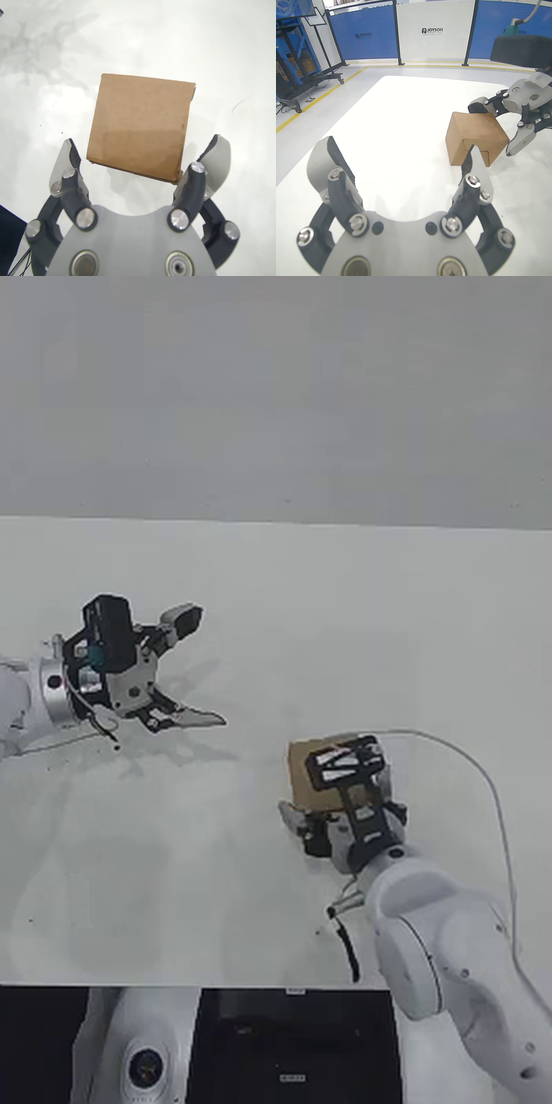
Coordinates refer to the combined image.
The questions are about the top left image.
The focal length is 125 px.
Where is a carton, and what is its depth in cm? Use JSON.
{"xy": [140, 128], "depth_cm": 10.1}
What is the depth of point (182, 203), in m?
0.06
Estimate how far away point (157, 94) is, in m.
0.10
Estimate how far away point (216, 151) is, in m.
0.08
